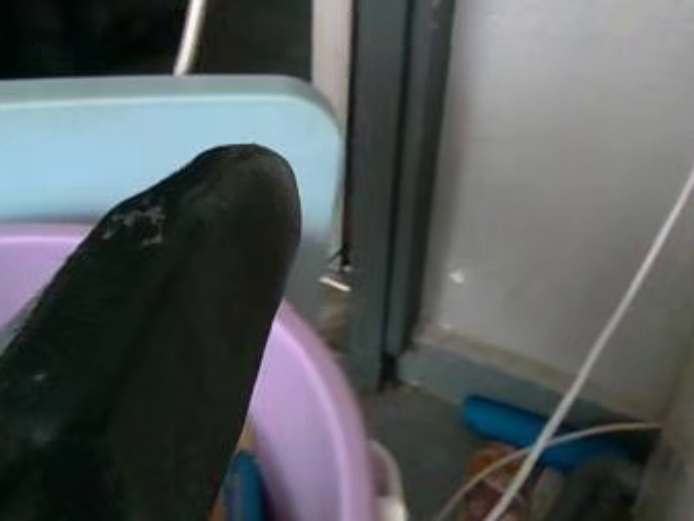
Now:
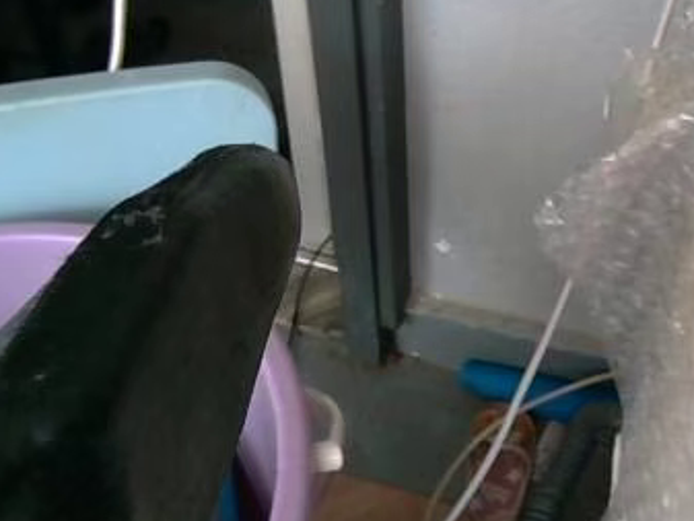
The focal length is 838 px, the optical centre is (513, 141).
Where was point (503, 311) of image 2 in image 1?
[513, 351]
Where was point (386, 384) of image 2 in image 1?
[382, 411]
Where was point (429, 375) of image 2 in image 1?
[427, 407]
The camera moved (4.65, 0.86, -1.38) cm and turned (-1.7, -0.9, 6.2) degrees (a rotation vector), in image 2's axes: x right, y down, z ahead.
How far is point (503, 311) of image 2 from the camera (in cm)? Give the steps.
Match in image 1: (513, 351)
Lens distortion: small
Without the rotation = (513, 351) rotated by (1.7, 0.9, -6.2) degrees = (547, 323)
Shift in x = 547 - 503 = 44 px
Pixels from centre = 547 - 513 = 34 px
Depth = (focal length * move right - pixels from centre * move ahead) / shift = (838 * 4.65 - 34 * (-1.38)) / 44 = (3896.7 - (-46.92)) / 44 = 3943.62 / 44 = 89.6 cm
